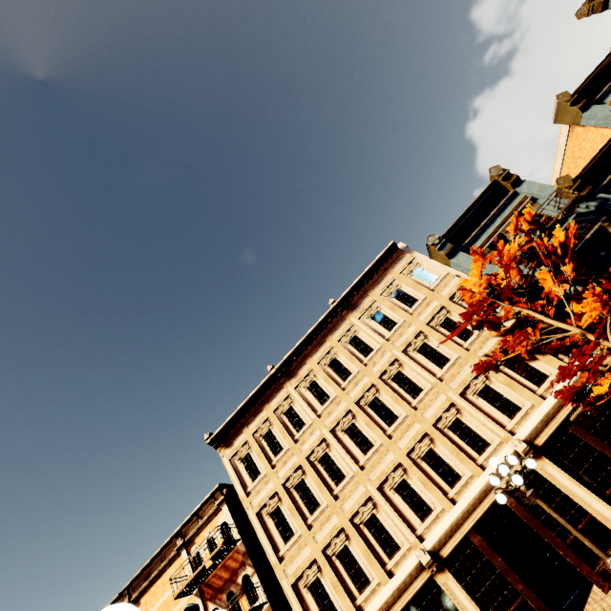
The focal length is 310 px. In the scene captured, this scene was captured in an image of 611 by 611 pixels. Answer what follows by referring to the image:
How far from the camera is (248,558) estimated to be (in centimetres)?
1406

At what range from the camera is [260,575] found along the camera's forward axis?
45.0 feet

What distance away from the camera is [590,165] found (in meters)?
13.6

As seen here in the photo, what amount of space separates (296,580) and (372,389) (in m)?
8.14

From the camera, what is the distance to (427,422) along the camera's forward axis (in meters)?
12.5

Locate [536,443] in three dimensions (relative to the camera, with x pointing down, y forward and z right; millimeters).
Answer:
(4777, 10578, 7983)

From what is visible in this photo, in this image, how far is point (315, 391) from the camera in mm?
15711

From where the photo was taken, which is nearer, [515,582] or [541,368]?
[515,582]

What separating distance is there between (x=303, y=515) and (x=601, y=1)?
3396 cm

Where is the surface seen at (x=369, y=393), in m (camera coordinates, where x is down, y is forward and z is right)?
(4.11, 14.23, 3.00)

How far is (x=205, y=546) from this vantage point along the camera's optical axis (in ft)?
50.5

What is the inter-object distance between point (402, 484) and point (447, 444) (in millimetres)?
2375

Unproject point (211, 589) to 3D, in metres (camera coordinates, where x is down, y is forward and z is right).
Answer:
(13.30, 14.30, -4.40)

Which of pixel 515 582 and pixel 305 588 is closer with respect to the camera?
pixel 515 582

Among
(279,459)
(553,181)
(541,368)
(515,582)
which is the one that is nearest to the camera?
(515,582)

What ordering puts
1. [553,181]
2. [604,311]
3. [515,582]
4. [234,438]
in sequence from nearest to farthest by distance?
[604,311]
[515,582]
[234,438]
[553,181]

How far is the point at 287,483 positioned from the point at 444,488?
6663 millimetres

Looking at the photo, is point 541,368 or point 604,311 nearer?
point 604,311

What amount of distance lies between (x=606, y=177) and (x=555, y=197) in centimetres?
221

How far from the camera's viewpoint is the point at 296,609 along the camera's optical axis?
11.5m

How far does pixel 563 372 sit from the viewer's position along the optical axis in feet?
27.3

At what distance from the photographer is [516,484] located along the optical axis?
308 inches

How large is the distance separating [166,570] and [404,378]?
51.5ft
